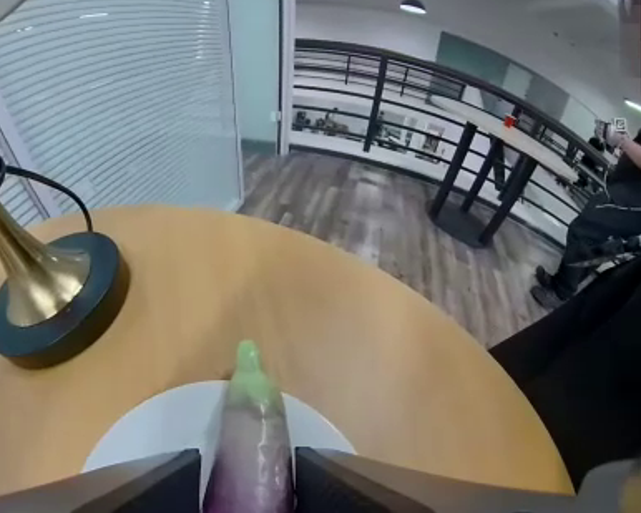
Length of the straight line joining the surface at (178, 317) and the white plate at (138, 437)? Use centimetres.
That's roughly 8.6 centimetres.
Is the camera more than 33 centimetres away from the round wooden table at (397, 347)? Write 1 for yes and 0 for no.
0
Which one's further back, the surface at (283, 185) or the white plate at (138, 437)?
The surface at (283, 185) is deeper.
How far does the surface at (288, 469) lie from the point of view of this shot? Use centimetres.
Close to 7.4 centimetres.
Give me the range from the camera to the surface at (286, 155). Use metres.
It's roughly 2.255 metres from the lens.
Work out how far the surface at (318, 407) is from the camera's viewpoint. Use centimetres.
Estimated at 12.6 centimetres.
